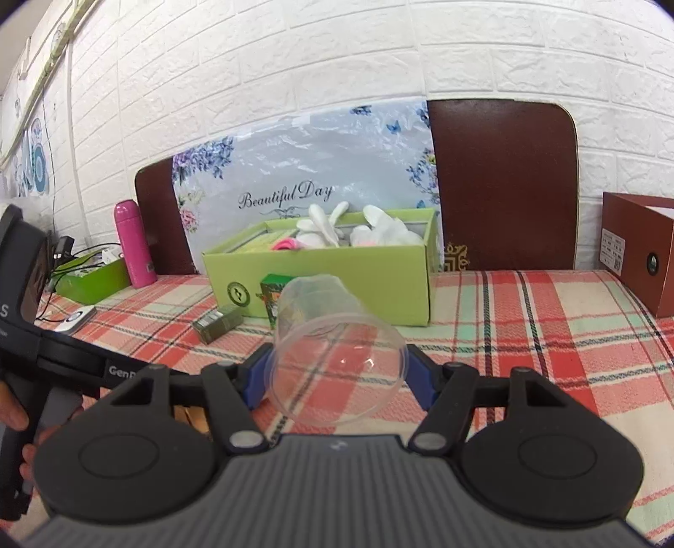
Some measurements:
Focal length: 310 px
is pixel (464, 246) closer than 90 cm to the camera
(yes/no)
yes
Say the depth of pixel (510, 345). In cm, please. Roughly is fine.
26
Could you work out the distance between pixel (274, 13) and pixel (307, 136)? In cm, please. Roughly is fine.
25
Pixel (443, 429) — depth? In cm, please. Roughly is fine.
6
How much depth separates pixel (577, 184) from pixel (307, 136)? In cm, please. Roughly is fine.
11
